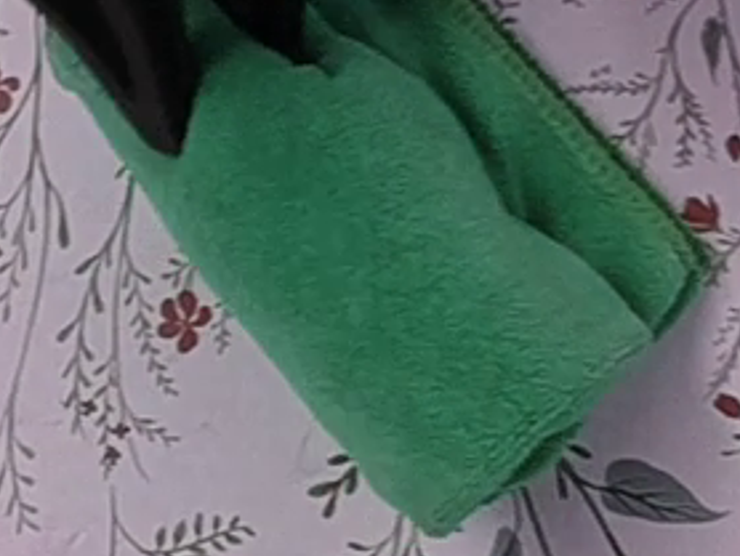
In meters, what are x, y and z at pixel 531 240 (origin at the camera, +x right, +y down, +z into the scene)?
(0.032, -0.007, 0.176)

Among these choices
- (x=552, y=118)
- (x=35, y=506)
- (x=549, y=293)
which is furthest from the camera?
(x=552, y=118)

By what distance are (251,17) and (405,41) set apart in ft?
0.169

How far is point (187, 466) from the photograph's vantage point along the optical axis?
8.33 inches

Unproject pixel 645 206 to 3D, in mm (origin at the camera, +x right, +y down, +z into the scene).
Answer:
(69, -18, 221)

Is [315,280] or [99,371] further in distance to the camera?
[99,371]

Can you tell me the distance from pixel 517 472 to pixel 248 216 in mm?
71

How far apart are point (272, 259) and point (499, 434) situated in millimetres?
55

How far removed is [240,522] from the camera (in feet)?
0.682

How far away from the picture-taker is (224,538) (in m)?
0.207

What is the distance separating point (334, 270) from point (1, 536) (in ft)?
0.367

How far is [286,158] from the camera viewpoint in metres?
0.177

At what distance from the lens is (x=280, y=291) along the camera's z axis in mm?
175

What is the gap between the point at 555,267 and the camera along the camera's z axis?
17.2 cm

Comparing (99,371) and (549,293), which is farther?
(99,371)

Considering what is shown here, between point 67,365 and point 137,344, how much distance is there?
0.061ft

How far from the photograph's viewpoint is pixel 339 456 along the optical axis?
213 millimetres

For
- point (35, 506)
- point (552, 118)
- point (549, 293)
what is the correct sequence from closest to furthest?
point (549, 293)
point (35, 506)
point (552, 118)

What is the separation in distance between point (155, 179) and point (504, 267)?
80 mm

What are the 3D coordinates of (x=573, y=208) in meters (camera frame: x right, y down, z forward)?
(0.051, -0.017, 0.222)

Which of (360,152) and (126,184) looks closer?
(360,152)

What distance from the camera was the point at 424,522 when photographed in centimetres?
16.6

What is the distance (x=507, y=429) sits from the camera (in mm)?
155
